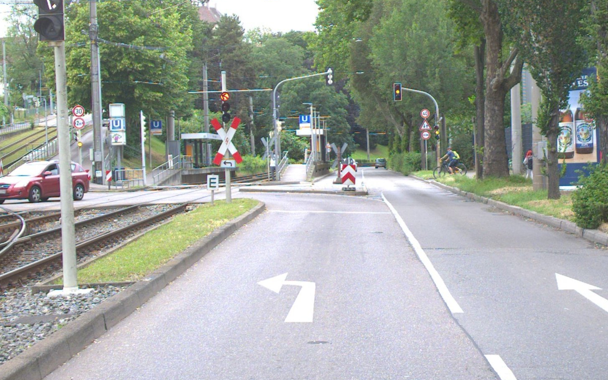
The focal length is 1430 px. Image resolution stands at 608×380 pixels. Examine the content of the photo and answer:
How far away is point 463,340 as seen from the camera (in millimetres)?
11670

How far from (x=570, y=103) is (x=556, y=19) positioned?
2.09m

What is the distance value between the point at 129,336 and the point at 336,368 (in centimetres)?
253

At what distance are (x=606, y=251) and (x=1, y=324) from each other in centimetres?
1131

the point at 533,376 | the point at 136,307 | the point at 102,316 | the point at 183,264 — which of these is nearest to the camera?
the point at 533,376

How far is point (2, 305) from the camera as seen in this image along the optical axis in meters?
15.2

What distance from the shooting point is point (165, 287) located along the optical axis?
15.4 meters

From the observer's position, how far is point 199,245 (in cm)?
2082

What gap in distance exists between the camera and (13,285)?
55.5 feet

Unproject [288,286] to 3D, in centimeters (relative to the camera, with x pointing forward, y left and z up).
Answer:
(1630, 17, -109)

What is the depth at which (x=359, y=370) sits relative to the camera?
10.0 m

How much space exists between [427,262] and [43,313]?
7069 millimetres

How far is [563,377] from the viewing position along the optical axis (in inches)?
383

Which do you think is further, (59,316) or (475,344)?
(59,316)

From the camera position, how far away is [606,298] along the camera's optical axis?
15027 mm

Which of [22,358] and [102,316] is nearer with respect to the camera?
[22,358]

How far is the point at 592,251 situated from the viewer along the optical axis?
2181cm

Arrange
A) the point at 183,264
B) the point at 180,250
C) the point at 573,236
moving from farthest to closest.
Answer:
the point at 573,236
the point at 180,250
the point at 183,264

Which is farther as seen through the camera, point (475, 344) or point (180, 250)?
point (180, 250)

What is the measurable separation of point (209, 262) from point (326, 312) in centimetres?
565

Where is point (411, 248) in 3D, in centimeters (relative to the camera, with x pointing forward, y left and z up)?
(2231, -167, -90)

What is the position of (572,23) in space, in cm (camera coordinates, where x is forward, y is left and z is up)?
(3317, -626, 385)

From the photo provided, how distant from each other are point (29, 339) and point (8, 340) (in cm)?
20
